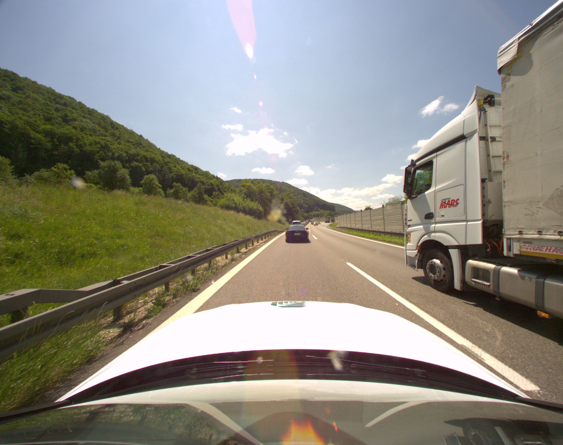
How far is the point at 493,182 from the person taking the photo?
3338 mm

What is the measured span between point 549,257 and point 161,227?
47.4ft

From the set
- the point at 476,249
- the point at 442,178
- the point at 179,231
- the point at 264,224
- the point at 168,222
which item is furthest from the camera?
the point at 264,224

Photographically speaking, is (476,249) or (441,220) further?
(441,220)

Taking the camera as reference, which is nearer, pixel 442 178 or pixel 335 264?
pixel 442 178

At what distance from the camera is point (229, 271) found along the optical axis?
6790 mm

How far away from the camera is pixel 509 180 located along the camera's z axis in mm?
3296

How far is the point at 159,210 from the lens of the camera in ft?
50.0

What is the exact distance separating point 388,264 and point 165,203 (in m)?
17.7

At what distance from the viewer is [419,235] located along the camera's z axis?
5185 millimetres

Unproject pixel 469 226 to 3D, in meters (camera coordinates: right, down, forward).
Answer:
(3.29, 0.09, 3.76)

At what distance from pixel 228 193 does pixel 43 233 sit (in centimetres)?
4786

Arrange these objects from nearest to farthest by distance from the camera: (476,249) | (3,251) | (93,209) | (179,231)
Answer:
(476,249) < (3,251) < (93,209) < (179,231)

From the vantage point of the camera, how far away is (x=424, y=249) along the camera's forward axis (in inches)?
198

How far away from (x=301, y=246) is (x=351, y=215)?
25.9 m

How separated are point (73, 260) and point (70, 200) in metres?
5.40

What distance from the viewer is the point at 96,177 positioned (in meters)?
67.5

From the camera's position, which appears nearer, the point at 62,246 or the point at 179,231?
the point at 62,246

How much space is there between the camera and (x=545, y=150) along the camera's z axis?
262cm

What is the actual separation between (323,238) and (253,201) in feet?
153

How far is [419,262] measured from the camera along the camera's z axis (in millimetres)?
5467

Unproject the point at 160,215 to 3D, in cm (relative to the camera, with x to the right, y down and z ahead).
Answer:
(-841, -38, 1414)

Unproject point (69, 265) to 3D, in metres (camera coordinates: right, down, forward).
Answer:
(-6.33, 1.29, 6.19)
